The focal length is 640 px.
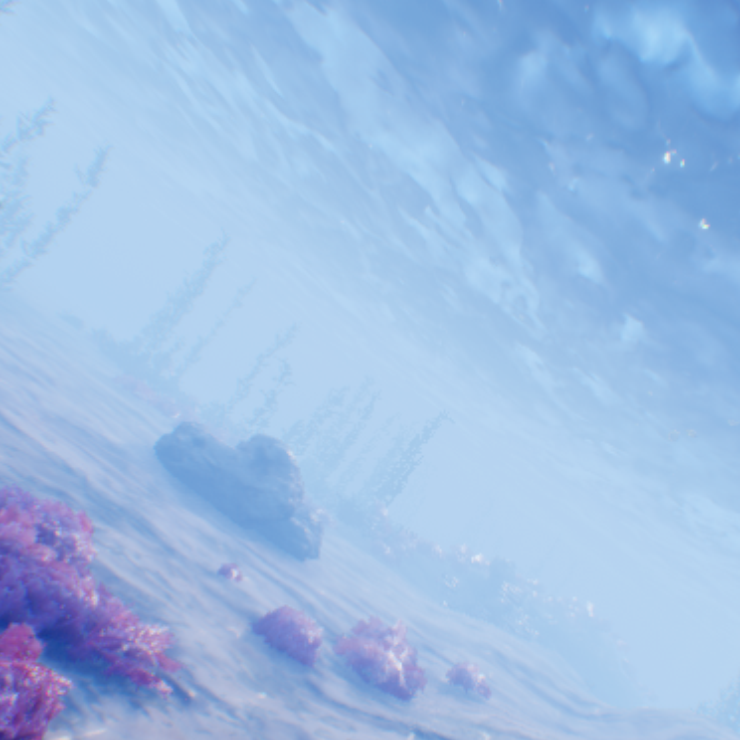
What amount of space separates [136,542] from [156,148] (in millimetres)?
44869

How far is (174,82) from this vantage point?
34.4 meters

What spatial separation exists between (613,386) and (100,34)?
30.6 m

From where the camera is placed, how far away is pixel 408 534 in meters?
31.4

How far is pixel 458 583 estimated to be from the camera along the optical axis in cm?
3027

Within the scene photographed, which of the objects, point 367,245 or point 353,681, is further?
point 367,245

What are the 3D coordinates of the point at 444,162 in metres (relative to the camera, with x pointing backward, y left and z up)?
(-22.01, -2.62, 6.67)

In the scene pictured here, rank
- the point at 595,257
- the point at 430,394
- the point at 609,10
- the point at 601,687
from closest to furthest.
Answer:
the point at 609,10
the point at 595,257
the point at 601,687
the point at 430,394

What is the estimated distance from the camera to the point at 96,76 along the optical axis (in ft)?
144

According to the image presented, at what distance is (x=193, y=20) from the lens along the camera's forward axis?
87.4ft

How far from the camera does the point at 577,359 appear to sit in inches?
1111

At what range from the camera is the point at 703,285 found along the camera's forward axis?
1736 centimetres

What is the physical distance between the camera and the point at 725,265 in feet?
52.6

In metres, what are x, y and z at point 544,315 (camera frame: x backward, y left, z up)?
(-26.77, -7.46, 2.17)

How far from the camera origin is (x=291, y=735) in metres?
6.65

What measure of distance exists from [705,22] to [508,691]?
49.2 feet

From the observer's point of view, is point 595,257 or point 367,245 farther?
point 367,245

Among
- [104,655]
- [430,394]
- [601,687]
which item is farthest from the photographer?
[430,394]

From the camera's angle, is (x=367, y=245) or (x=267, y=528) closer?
(x=267, y=528)

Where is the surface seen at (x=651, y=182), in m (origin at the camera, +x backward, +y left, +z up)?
(-15.58, -6.92, 4.48)

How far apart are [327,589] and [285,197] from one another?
1084 inches

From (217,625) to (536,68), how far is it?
1373 centimetres

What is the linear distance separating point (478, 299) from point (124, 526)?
2290 cm
